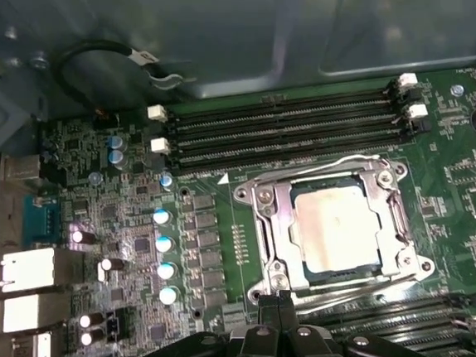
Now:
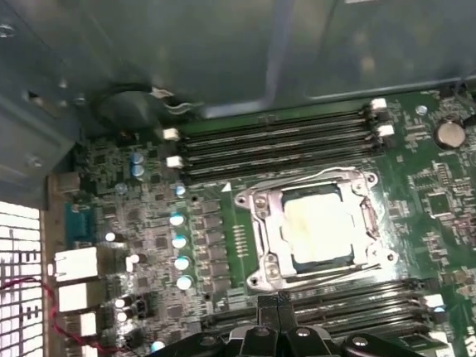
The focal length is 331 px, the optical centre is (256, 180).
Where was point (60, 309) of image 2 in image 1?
[5, 329]
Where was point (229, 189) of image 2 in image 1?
[227, 181]
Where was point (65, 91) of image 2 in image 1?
[15, 45]
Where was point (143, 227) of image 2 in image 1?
[120, 226]
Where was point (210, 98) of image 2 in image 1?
[205, 73]
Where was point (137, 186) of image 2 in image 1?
[115, 177]
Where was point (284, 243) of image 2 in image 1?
[294, 247]
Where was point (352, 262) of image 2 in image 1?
[380, 272]
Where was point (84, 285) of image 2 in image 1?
[36, 297]
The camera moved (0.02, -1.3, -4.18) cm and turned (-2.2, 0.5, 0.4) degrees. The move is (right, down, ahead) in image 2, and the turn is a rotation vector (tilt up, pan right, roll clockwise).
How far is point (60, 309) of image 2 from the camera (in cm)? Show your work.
Match in image 1: (5, 329)
Lens distortion: small
With the camera's turn undone = (5, 329) rotated by (2.2, -0.5, -0.4) degrees = (6, 317)
Disparity in x = 6 - 60 = -54 px
Pixels from centre = 6 - 256 = -250 px
Depth = (focal length * move right - pixels from centre * move ahead) / disparity = (331 * 0.02 - (-250) * (-4.18)) / (-54) = (6.62 - 1045) / (-54) = -1038.38 / (-54) = 19.2 cm
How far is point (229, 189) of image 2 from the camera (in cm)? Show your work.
Match in image 1: (227, 181)
Lens distortion: small
With the camera's turn undone = (227, 181) rotated by (2.2, -0.5, -0.4) degrees = (224, 168)
Disparity in y = 168 - 189 = -21 px
Pixels from centre = 168 - 180 = -12 px
Depth = (focal length * move down - pixels from centre * move ahead) / disparity = (331 * (-1.3) - (-12) * (-4.18)) / (-21) = (-430.3 - 50.16) / (-21) = -480.46 / (-21) = 22.9 cm
